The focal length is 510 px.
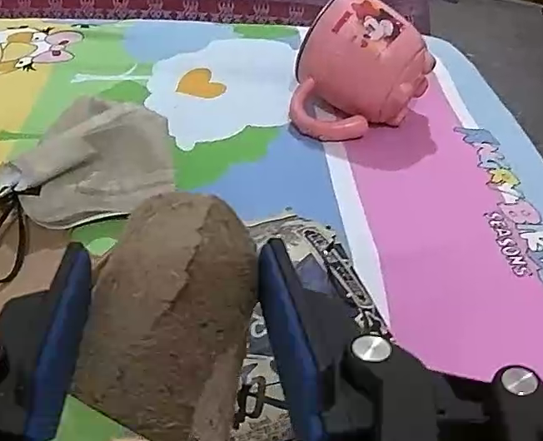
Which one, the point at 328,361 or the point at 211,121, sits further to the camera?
the point at 211,121

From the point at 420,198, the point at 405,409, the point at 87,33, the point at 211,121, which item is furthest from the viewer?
the point at 87,33

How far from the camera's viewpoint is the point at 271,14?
101.1 centimetres

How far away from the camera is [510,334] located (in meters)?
0.222

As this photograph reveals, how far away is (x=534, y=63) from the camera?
1.701m

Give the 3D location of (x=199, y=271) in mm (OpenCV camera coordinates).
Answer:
(-14, 11, 104)

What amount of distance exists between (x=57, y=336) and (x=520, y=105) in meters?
1.622

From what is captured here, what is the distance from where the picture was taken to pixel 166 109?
1.059ft

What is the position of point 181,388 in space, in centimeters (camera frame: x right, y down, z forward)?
(-1.8, 3.8, 10.8)

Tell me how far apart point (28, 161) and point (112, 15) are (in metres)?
0.905

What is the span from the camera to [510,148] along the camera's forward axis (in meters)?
0.332

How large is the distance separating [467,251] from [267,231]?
0.353 feet

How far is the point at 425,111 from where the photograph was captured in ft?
1.143

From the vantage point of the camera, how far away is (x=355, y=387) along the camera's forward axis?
0.264 ft

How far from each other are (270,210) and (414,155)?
0.346 ft

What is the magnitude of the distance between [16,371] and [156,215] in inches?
1.98

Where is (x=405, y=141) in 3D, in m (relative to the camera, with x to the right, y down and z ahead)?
(0.088, -0.048, 0.323)

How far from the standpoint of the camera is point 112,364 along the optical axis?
0.104m

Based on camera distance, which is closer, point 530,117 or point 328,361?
point 328,361

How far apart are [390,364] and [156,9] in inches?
41.72

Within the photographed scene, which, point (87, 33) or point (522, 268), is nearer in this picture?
point (522, 268)

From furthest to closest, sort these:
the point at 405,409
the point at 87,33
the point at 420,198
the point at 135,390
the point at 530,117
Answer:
1. the point at 530,117
2. the point at 87,33
3. the point at 420,198
4. the point at 135,390
5. the point at 405,409

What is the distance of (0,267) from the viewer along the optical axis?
213 millimetres
